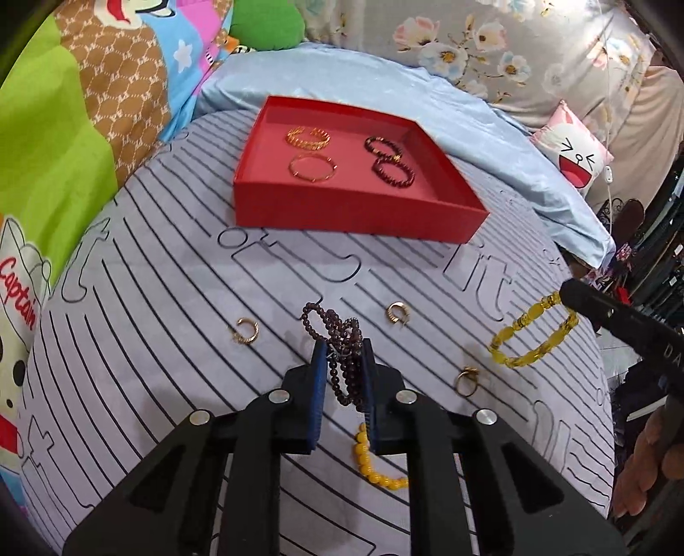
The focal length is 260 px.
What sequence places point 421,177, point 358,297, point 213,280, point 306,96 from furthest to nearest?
point 306,96 → point 421,177 → point 358,297 → point 213,280

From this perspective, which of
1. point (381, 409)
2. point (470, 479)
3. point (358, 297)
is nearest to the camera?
point (470, 479)

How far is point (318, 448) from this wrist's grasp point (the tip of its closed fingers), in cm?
6.9

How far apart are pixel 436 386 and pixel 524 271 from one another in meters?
0.217

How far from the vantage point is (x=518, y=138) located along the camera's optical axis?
0.754 metres

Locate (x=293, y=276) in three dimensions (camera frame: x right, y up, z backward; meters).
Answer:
(-0.037, 0.002, -0.199)

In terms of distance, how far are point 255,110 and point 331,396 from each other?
43.9cm

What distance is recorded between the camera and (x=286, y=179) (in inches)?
10.41

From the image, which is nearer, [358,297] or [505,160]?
[358,297]

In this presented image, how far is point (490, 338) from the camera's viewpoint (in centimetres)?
21.0

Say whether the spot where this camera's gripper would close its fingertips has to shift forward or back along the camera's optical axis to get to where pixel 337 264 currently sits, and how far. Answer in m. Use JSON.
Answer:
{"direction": "forward", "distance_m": 0.085}

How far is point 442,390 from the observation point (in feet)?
0.566

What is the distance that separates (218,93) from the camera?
34.1 centimetres

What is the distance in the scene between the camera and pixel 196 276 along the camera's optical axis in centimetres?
17.7

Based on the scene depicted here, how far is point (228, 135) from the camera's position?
303 millimetres

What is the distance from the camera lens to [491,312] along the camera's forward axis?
227 mm

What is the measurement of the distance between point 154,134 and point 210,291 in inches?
10.61

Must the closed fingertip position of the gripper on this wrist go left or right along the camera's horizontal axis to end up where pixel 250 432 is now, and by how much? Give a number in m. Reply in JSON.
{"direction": "left", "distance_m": 0.025}

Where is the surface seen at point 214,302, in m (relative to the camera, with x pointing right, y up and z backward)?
(-0.090, -0.017, -0.170)

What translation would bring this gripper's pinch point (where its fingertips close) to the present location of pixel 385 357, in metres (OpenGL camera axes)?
(0.031, -0.022, -0.048)

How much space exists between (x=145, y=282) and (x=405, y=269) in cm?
21.9

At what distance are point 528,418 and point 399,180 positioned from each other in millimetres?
307

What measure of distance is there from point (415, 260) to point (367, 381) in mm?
170

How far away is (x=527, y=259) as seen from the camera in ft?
0.978

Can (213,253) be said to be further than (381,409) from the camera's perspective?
Yes

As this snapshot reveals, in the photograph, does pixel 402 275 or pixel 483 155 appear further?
pixel 483 155

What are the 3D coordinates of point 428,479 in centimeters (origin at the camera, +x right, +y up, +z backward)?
(2.0, -4.6, -4.5)
